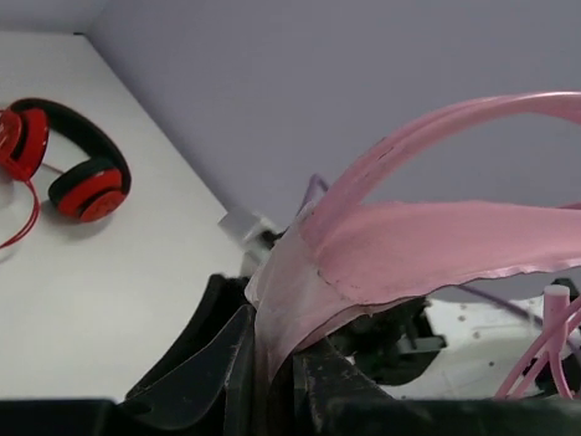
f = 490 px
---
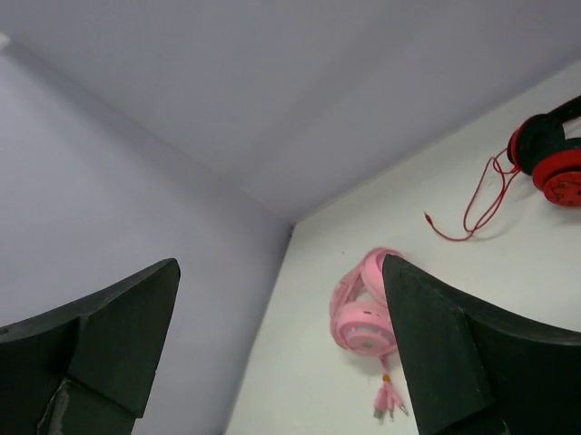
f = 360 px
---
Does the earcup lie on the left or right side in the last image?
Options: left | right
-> right
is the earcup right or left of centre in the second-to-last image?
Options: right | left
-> left
